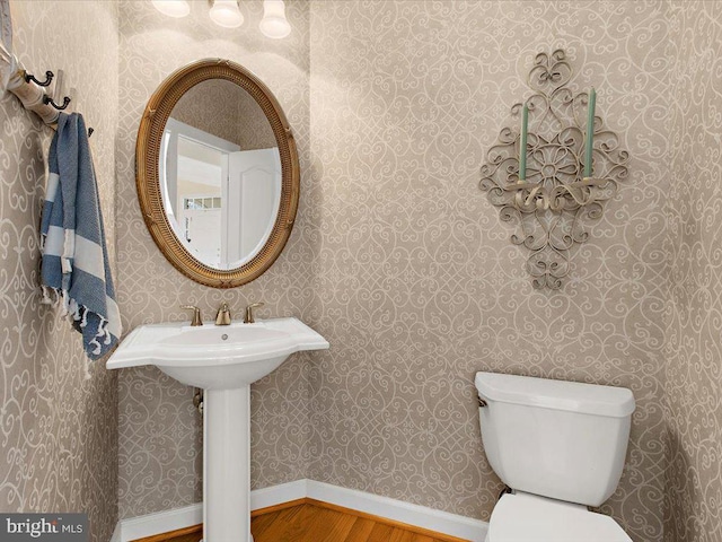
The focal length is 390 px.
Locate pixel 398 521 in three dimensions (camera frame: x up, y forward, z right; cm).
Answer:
(-112, 176, 17)

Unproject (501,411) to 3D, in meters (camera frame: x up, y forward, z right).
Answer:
(-0.49, 1.36, 0.49)

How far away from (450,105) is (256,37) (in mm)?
959

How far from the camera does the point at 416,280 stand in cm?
172

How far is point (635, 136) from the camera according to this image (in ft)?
4.52

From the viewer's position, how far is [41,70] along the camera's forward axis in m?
0.93

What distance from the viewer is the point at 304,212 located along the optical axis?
1.94 meters

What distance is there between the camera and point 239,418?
142 centimetres

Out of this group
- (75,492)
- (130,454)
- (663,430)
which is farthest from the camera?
(130,454)

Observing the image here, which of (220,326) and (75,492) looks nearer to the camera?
(75,492)

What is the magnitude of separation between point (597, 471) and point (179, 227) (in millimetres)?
1779

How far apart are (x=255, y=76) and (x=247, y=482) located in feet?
5.64

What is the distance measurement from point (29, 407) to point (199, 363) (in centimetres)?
40

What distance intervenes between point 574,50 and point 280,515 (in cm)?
231

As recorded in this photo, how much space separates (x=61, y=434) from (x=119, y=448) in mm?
655

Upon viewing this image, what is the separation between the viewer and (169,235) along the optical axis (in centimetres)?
166

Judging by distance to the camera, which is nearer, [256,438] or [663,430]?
[663,430]

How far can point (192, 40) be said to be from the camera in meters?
1.70

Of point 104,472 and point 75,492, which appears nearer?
point 75,492

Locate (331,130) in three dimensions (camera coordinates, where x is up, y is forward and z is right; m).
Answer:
(0.68, 1.89, -0.14)

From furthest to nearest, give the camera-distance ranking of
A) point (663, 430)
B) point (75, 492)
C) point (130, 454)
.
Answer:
point (130, 454), point (663, 430), point (75, 492)

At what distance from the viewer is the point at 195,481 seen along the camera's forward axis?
173 centimetres

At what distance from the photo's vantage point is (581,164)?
1.43 metres
